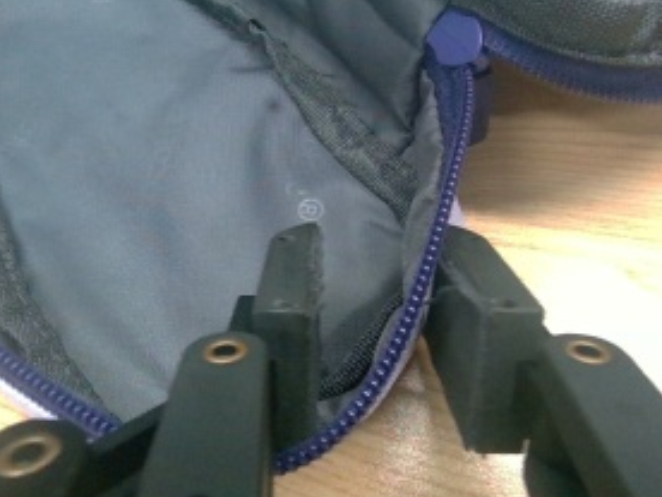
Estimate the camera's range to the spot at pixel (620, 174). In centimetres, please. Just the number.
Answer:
13.3
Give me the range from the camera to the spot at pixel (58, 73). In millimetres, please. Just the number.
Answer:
165
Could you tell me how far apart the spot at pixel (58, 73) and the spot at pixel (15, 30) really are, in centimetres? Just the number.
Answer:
2.9
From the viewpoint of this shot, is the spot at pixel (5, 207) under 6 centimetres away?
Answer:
no
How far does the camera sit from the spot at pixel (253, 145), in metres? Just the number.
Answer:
0.136
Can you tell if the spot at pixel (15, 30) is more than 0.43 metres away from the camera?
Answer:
no
